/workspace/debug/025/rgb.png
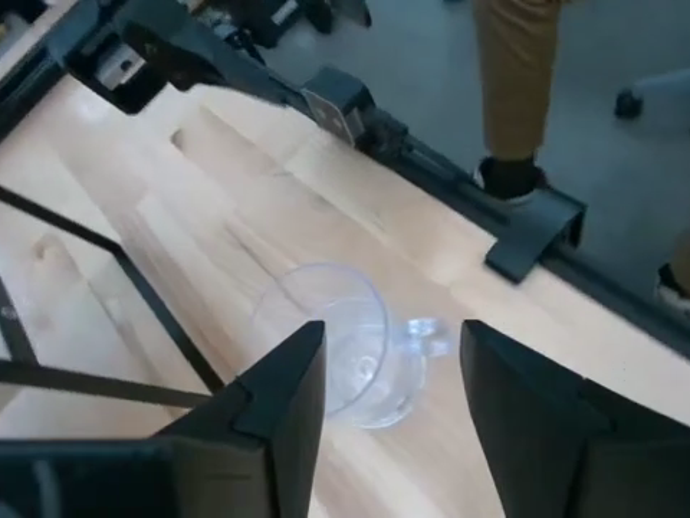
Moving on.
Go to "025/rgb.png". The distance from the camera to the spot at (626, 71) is 43.8 inches.
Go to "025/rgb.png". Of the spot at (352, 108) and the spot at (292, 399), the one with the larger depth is the spot at (352, 108).
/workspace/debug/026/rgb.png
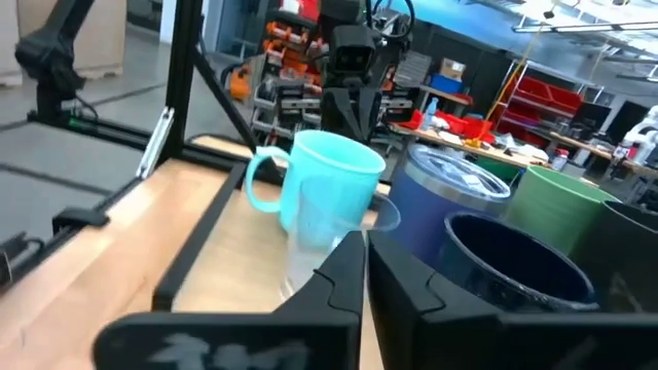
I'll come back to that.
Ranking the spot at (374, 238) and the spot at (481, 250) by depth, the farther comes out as the spot at (481, 250).
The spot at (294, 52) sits 88.8 inches from the camera.
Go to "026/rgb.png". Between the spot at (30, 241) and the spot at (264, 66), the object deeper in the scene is the spot at (264, 66).
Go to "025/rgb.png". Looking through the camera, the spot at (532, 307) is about 10.3 inches away.
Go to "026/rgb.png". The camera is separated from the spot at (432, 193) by 10.8 inches.
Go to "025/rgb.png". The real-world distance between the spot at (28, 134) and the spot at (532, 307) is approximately 23.9 inches.
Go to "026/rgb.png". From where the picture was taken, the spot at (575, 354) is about 1.4 inches away.
